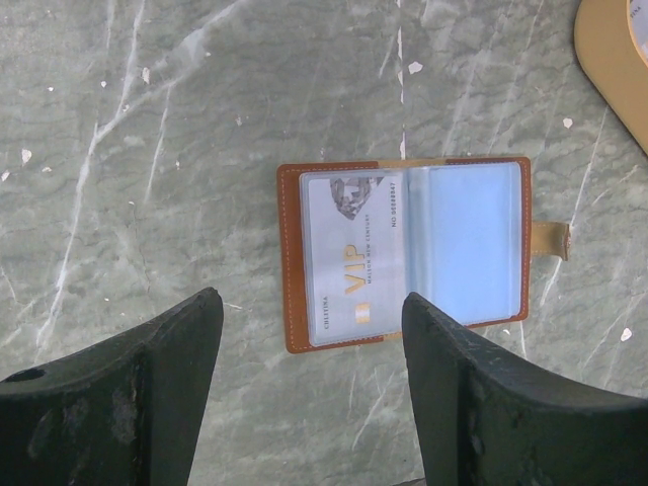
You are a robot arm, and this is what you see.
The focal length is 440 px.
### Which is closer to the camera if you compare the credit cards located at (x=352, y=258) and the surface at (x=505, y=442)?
The surface at (x=505, y=442), it seems.

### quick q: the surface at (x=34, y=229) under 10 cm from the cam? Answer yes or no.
no

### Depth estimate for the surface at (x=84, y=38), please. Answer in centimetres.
Looks like 20.7 cm.

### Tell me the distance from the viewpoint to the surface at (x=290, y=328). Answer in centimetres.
Approximately 24.1 cm.

